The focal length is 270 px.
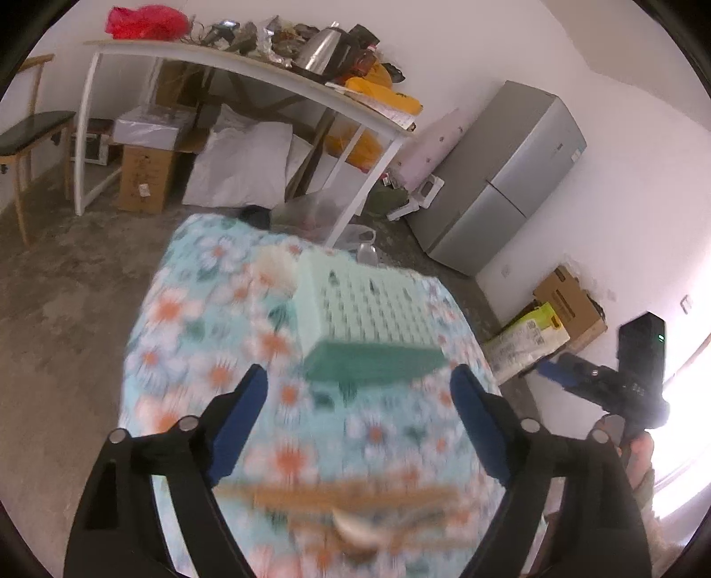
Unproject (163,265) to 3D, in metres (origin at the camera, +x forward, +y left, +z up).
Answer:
(0.277, 0.238, 0.043)

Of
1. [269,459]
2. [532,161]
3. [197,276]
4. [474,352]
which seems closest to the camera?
[269,459]

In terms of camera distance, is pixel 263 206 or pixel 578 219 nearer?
pixel 263 206

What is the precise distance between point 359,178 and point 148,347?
1.67m

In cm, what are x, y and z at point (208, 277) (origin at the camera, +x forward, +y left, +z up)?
(28.9, 17.4, 2.6)

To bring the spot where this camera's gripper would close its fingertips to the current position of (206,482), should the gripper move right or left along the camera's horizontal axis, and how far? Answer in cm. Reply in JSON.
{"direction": "left", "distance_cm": 3.9}

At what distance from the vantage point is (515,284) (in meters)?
1.95

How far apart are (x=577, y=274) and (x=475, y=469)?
159.4cm

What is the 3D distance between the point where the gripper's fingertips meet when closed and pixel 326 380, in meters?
0.17

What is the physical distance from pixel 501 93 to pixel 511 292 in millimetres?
1653

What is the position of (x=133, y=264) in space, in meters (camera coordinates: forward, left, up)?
(0.714, 0.775, 0.122)

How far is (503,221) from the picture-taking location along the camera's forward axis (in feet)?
5.94

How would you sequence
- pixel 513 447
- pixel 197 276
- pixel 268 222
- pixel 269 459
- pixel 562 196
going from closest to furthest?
pixel 513 447
pixel 269 459
pixel 197 276
pixel 268 222
pixel 562 196

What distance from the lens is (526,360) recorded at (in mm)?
1266

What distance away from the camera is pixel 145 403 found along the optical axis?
0.17 metres

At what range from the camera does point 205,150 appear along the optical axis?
33.95 inches

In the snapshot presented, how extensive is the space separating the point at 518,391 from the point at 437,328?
1.50m

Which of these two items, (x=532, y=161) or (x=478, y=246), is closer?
(x=532, y=161)

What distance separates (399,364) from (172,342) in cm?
24.9

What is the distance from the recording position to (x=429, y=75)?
4.753 ft

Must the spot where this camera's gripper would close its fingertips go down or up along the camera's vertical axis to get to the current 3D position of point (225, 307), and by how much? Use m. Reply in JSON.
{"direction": "up", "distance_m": 0.027}

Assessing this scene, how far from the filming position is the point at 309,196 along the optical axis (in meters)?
1.30

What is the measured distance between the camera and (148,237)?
816 millimetres

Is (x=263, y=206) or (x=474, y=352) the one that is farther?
(x=263, y=206)

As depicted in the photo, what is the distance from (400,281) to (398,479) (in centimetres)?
25.8

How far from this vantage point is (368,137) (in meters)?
1.72

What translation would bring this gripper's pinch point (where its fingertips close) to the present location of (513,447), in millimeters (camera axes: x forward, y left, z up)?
(-67, -47, -9)
